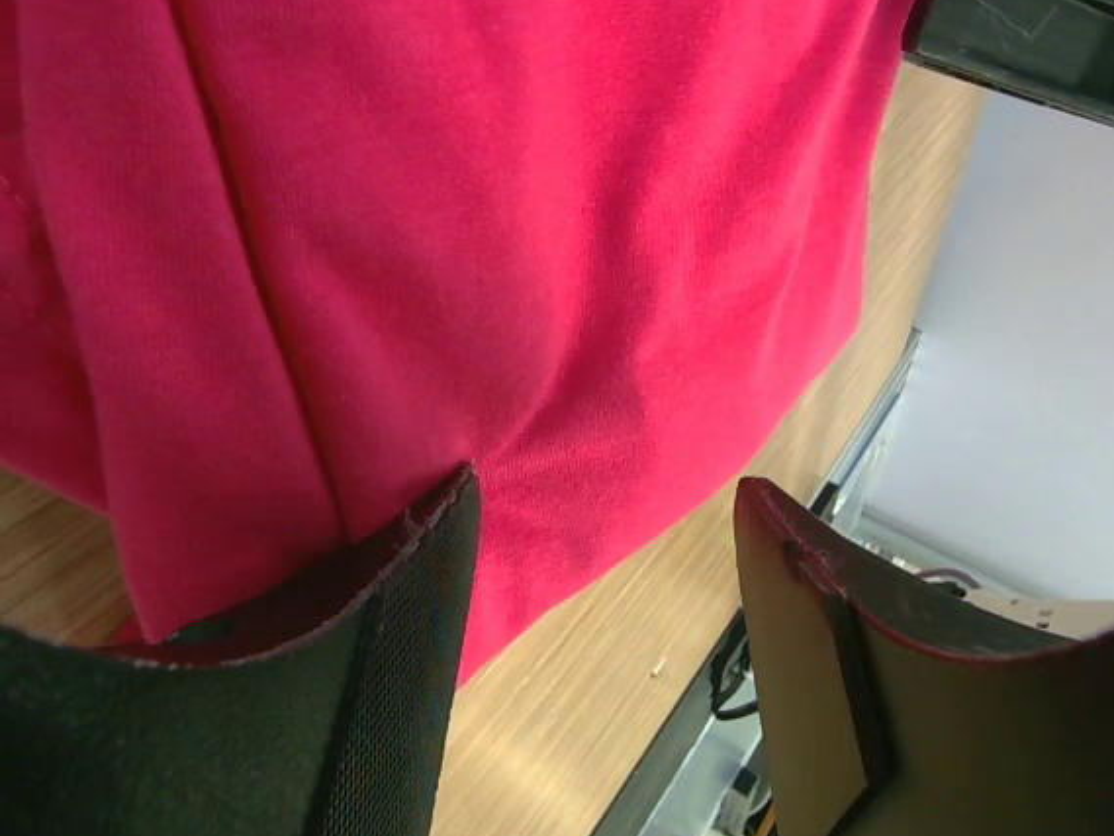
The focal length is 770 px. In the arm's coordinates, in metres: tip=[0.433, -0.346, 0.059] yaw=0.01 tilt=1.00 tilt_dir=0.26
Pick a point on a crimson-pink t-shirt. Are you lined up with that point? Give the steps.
Crimson-pink t-shirt: at (388, 198)
Where the gripper would land, going straight down: (534, 441)
Error right in the picture ~ -0.021 m
Error up in the picture ~ 0.060 m
Picture right, in the arm's axes = (cos(yaw), sin(yaw)) = (cos(0.01), sin(0.01)) = (1.000, 0.010)
Picture up, in the arm's axes = (-sin(yaw), cos(yaw)) = (-0.010, 1.000)
Move = error right * picture right + error up * picture up = -0.021 * (1.000, 0.010) + 0.060 * (-0.010, 1.000) = (-0.022, 0.060) m
New position = tip + move = (0.433, -0.346) + (-0.022, 0.060) = (0.411, -0.286) m
Length of the move = sqrt((-0.022)**2 + 0.060**2) = 0.064 m
Lined up (within 0.02 m)? 0.064 >= 0.02, so no
